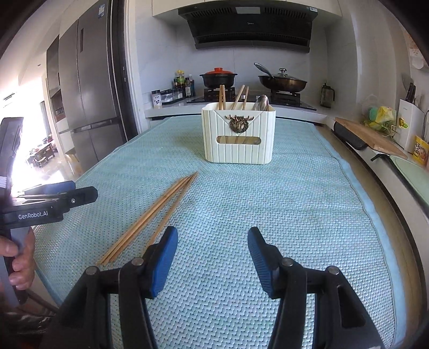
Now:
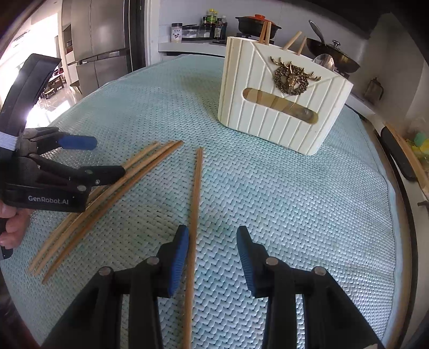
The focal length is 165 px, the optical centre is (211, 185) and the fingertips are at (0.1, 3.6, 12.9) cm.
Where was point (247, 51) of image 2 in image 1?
[212, 116]
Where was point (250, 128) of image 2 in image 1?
[226, 158]
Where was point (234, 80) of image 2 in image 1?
[210, 134]
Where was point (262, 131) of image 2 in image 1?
[233, 158]
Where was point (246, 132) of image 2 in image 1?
[224, 162]
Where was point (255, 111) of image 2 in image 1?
[225, 148]
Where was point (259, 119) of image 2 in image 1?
[229, 152]
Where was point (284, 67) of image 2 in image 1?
[233, 119]
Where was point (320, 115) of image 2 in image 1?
[261, 138]
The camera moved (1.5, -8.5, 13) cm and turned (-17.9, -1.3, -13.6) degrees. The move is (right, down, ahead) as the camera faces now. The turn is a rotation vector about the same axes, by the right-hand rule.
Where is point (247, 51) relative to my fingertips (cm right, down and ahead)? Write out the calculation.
In image 1: (212, 116)
Lens distortion: too large to triangulate
Estimated depth ≈ 12.8 cm
Right of the camera ≈ 3.7 cm
Down from the camera ≈ -14.1 cm
Offset = (right, down, depth) - fingertips = (3.7, -14.1, 12.8) - (0.1, 3.6, 12.9) = (3.6, -17.7, -0.1) cm
Between the fingers? no
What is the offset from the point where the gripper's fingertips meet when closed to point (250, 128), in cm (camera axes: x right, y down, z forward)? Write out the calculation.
In image 1: (226, 158)
Lens distortion: too large to triangulate
Estimated depth ≈ 20.6 cm
Right of the camera ≈ 5.2 cm
Down from the camera ≈ -7.7 cm
Offset = (right, down, depth) - fingertips = (5.2, -7.7, 20.6) - (0.1, 3.6, 12.9) = (5.1, -11.3, 7.7) cm
Between the fingers? no
